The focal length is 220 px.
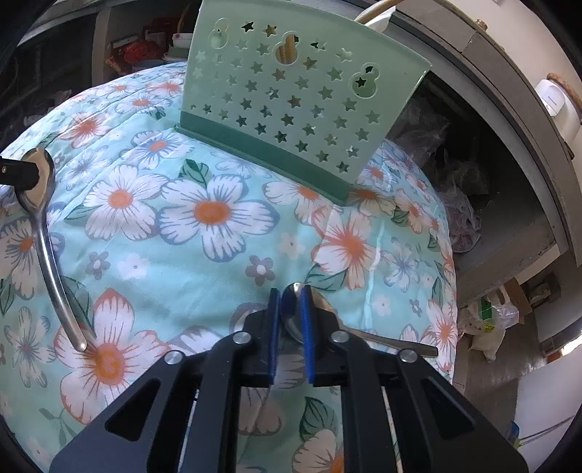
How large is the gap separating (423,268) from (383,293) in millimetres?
72

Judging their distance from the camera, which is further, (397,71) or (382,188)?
(382,188)

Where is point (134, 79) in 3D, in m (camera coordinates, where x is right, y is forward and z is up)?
(-0.223, 0.202, 0.233)

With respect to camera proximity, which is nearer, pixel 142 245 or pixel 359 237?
pixel 142 245

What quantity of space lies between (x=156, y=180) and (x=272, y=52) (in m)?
0.12

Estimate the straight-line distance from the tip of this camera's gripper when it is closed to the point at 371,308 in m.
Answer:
0.06

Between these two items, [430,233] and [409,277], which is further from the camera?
[430,233]

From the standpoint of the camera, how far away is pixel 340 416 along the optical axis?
0.10m

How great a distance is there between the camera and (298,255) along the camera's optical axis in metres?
0.14

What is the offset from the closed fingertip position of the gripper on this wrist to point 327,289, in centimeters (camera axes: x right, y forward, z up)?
(2.4, 1.1, 0.5)

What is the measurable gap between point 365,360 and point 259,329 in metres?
0.04

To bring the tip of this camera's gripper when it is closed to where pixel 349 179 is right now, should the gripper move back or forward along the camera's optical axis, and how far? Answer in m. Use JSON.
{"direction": "forward", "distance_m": 0.047}

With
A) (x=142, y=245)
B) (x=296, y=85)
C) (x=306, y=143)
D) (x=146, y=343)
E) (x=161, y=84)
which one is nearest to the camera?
(x=146, y=343)

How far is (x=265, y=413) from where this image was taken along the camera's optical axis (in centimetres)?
8.3

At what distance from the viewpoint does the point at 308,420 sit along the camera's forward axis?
0.289ft

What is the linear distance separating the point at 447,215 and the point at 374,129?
0.48m

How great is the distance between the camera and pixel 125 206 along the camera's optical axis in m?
0.11

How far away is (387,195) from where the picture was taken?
0.726 feet

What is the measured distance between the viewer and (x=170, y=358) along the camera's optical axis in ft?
0.20

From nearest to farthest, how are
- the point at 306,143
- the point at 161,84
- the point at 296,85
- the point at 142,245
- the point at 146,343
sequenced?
the point at 146,343, the point at 142,245, the point at 296,85, the point at 306,143, the point at 161,84

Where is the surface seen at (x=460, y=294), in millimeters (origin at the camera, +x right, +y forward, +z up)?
(498, 494, -156)

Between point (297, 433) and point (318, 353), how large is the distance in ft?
0.20

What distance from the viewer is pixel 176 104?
200 mm

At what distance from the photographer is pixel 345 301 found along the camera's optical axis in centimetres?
14.3

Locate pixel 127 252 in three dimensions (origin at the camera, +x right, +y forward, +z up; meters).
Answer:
(-0.089, 0.101, -0.007)

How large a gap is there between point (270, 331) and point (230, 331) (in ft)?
0.10

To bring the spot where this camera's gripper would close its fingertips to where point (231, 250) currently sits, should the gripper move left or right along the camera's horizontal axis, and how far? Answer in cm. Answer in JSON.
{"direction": "left", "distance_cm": 3.3}
